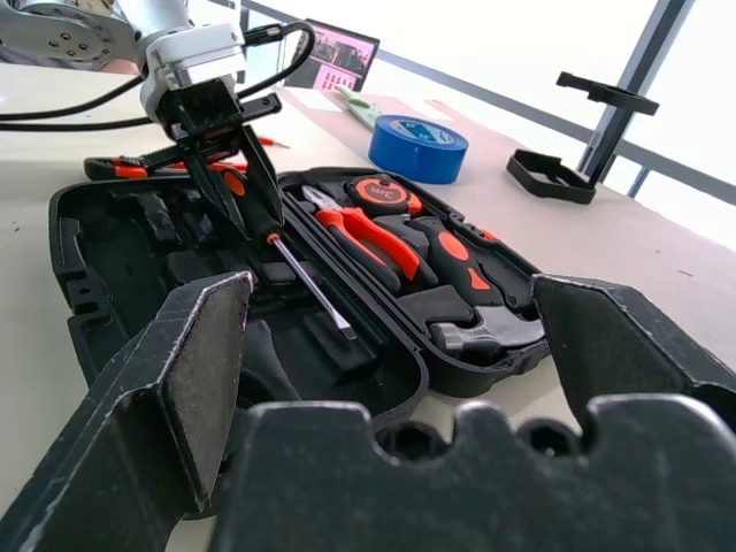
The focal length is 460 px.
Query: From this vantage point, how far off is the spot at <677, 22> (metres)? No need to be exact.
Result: 0.80 metres
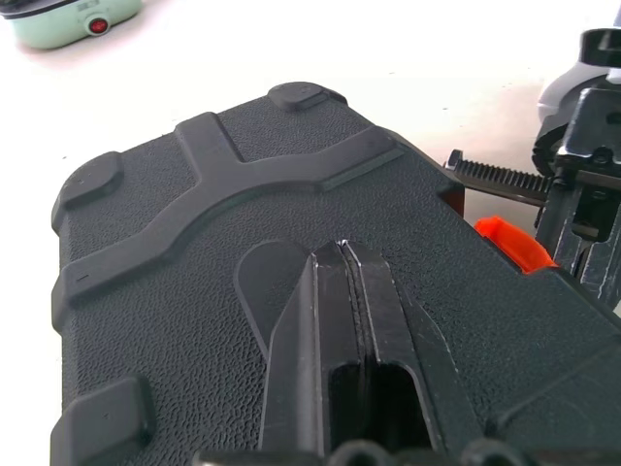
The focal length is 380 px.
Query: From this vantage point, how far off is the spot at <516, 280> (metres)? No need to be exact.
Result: 0.10 metres
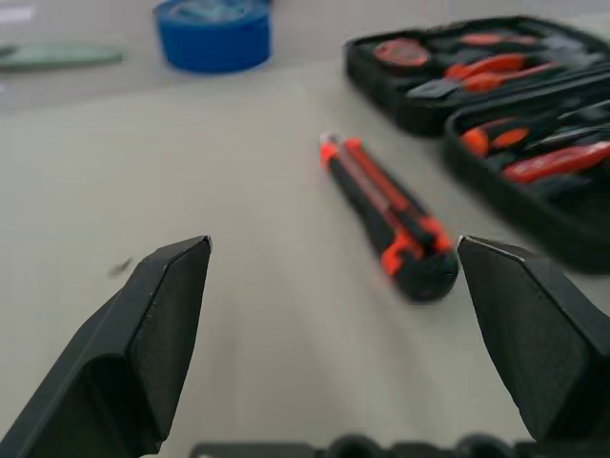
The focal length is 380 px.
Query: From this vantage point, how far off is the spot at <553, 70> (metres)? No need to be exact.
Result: 0.30 metres
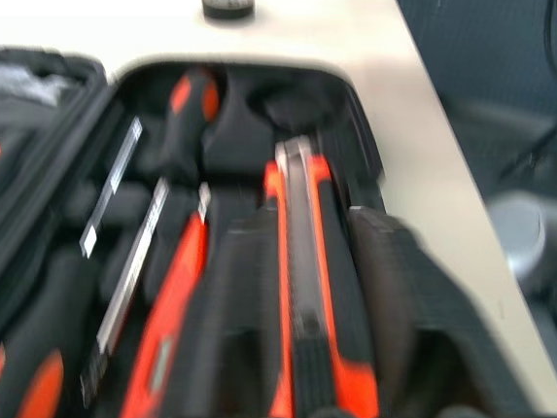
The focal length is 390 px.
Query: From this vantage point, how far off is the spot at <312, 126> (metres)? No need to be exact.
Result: 0.21 metres
